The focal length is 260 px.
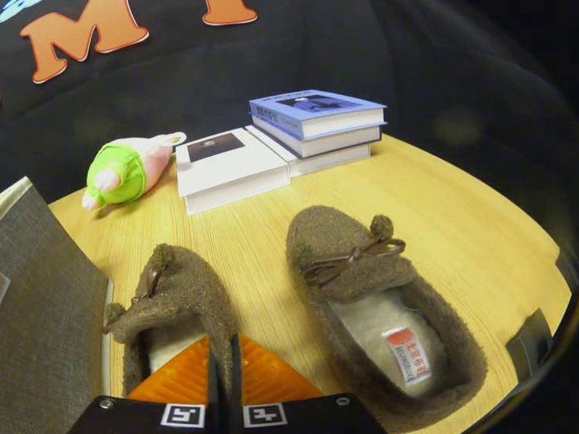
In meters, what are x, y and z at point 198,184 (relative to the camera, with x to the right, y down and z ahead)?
(-0.127, -0.054, 0.345)

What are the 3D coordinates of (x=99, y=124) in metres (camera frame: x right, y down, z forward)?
(-0.495, -0.308, 0.520)

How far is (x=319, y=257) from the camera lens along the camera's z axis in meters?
0.16

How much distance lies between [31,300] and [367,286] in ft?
0.70

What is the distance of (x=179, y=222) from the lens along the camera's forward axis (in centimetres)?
33.0

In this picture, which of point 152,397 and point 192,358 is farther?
point 192,358

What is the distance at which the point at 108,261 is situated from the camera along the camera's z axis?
0.28m

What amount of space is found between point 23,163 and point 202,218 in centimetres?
68.9

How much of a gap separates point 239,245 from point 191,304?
151mm

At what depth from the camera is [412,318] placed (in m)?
0.13

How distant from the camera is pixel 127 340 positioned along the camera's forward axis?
0.11 m

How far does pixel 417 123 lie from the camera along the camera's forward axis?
73.1 centimetres

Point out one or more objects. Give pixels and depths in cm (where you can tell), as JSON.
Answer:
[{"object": "white book", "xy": [227, 167], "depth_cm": 38.1}, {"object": "table", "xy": [469, 229]}, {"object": "box", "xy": [19, 331], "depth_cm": 7.2}]

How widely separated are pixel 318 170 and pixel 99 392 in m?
0.42

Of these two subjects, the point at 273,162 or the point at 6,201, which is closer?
the point at 6,201

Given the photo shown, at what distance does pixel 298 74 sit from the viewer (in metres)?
0.68

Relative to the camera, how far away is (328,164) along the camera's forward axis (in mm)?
399

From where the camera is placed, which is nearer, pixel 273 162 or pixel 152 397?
pixel 152 397
